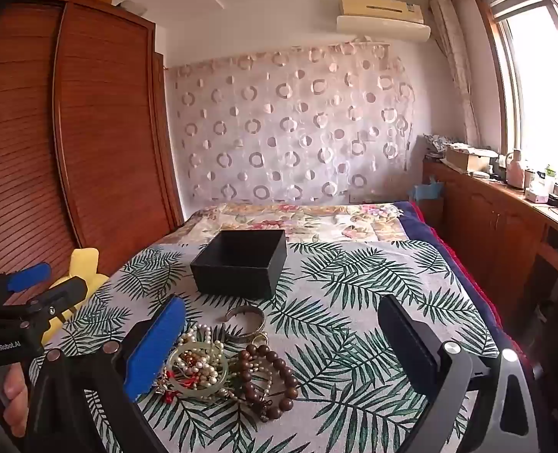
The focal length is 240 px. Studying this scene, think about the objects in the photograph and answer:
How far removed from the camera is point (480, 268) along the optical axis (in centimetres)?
109.0

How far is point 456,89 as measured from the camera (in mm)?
1388

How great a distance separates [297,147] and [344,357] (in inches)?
80.79

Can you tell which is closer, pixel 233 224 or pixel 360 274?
pixel 360 274

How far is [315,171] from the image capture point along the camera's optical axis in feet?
7.060

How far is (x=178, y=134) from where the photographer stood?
2164 millimetres

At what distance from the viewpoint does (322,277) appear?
378 millimetres

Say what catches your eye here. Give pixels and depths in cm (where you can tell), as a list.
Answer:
- brown bead bracelet (269, 380)
- silver cuff (246, 322): 30.2 cm
- pale bangle (198, 372)

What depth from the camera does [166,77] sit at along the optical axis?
191.6 cm

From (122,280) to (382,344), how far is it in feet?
1.622

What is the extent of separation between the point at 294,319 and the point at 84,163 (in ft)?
3.453

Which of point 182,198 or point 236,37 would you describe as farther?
point 182,198

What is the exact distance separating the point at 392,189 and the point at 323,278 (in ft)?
6.584

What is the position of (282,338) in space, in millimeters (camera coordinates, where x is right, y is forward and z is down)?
(4, 271, 139)

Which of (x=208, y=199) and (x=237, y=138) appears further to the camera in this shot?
(x=208, y=199)

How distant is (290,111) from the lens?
6.440 feet

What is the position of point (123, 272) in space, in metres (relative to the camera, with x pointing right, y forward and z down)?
(-0.353, 0.446, 0.102)

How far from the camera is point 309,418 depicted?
16.7cm
